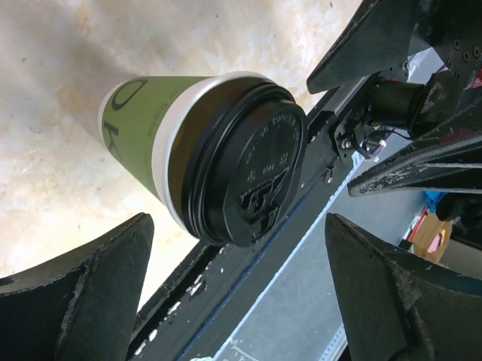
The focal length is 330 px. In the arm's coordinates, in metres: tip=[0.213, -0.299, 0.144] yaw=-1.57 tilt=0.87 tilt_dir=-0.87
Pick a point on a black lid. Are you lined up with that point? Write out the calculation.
Black lid: pixel (245, 167)
Going straight down, the gripper lands at: (235, 221)
Error right in the image ~ 0.003 m
Error up in the image ~ 0.026 m
Image right, in the arm's axes = (cos(yaw), sin(yaw)) = (cos(-1.57), sin(-1.57)) = (0.001, -1.000)
Image up, in the arm's axes = (-sin(yaw), cos(yaw)) = (1.000, 0.001)
Move = error right * image right + error up * image up = 0.003 * (0.001, -1.000) + 0.026 * (1.000, 0.001) = (0.026, -0.003) m
New position = tip + move = (0.213, -0.299) + (0.026, -0.003) = (0.239, -0.302) m
Length of the move = sqrt(0.026**2 + (-0.003)**2) = 0.026 m
Lined up (within 0.02 m)? 0.026 >= 0.02, so no
